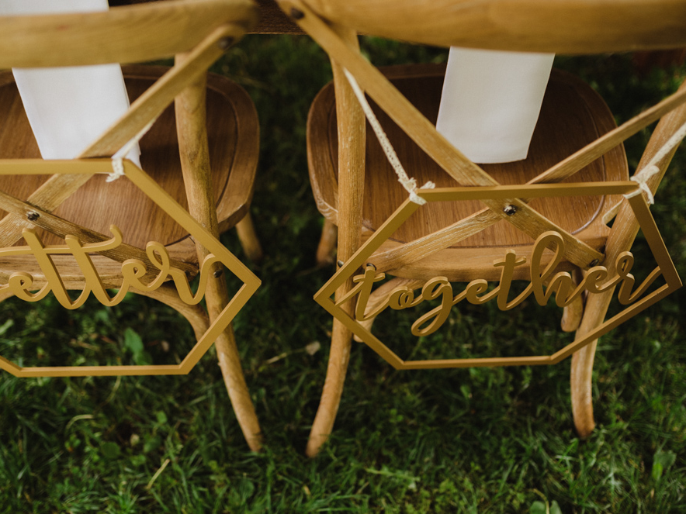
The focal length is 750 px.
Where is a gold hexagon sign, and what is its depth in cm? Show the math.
Position in the image: (507, 265)
Endpoints: (314, 299), (665, 253)
Size in the image = sqrt((665 - 314)^2 + (299 - 253)^2) = 354 px
Physical size ≈ 38.5 cm
Distance = focal length * physical size / size in the image = 750 * 38.5 / 354 = 81.6 cm
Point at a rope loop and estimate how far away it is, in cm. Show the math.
Position in the image: (387, 144)
Endpoints: (344, 70), (421, 203)
Size in the image = sqrt((421 - 344)^2 + (203 - 70)^2) = 154 px
Physical size ≈ 14.5 cm
Distance = focal length * physical size / size in the image = 750 * 14.5 / 154 = 70.6 cm
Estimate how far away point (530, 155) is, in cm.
91.5
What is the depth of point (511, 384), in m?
1.170
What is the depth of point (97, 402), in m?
1.166
